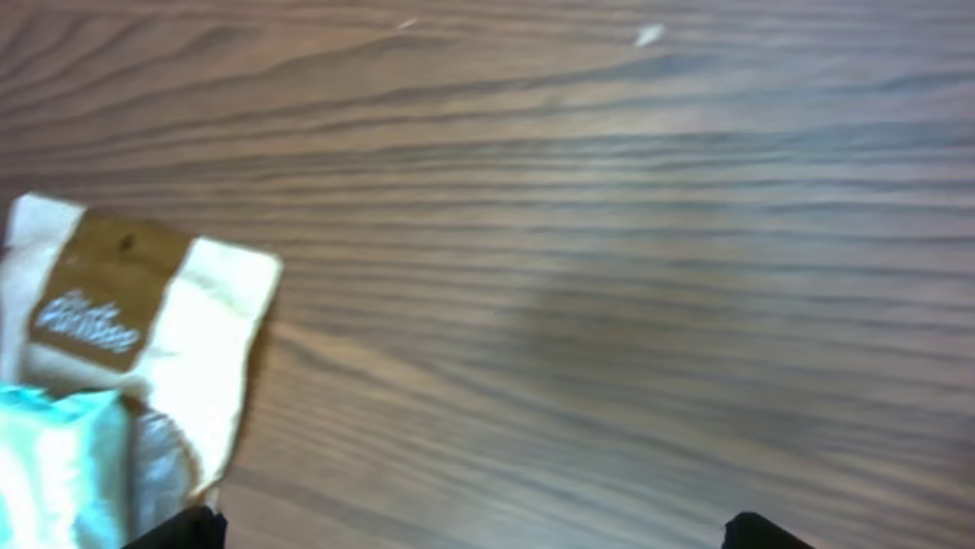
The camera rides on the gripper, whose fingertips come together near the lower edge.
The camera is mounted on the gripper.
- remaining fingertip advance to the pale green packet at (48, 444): 4 in.
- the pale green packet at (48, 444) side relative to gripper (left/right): Left.
